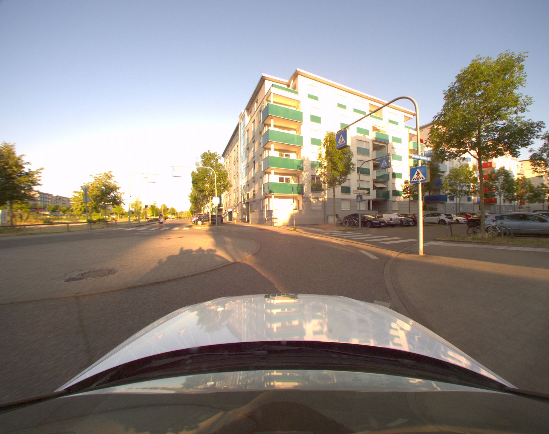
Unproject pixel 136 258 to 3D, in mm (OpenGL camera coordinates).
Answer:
(-4952, -1483, -7168)

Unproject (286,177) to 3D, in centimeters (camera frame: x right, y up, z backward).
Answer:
(106, 461, -2540)

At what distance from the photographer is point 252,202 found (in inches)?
1175

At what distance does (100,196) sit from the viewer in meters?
24.4

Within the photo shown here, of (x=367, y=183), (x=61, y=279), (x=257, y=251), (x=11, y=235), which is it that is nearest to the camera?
(x=61, y=279)

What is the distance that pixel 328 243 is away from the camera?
1109 centimetres

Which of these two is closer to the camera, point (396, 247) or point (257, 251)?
point (257, 251)

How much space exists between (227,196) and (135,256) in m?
42.9

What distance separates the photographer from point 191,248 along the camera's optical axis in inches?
361

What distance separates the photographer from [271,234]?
53.0ft

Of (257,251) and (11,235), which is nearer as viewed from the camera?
(257,251)

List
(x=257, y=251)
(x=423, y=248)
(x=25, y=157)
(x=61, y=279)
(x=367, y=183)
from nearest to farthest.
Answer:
1. (x=61, y=279)
2. (x=257, y=251)
3. (x=423, y=248)
4. (x=25, y=157)
5. (x=367, y=183)

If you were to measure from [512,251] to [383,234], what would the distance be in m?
7.86

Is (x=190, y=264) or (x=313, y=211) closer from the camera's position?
(x=190, y=264)

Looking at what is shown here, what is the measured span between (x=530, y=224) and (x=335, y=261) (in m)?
13.2

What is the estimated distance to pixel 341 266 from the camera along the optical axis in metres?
6.34

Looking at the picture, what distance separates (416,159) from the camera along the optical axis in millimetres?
7597

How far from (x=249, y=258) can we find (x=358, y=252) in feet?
14.5

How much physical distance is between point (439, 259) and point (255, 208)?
2365 cm

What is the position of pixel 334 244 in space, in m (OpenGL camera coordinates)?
(2.85, -1.45, -10.49)

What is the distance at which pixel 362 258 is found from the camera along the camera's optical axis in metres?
7.38

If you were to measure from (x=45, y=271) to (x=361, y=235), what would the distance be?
1551cm

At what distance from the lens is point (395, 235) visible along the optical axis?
49.6 ft
